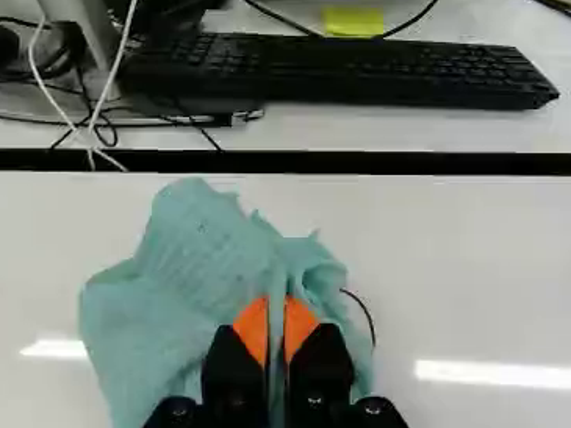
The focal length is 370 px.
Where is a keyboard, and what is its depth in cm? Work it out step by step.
Position in the image: (346, 71)
Edge pixels: (124, 61), (548, 79)
Span in pixels = sqrt((548 - 124)^2 + (79 - 61)^2) = 424 px
Real span: about 43.4 cm
Distance = focal length * real span / span in pixels = 370 * 43.4 / 424 = 37.9 cm
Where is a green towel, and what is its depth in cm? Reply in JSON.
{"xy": [172, 277], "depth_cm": 19.6}
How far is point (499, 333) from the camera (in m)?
0.244
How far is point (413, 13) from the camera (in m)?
0.526
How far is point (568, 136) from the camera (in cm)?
36.1
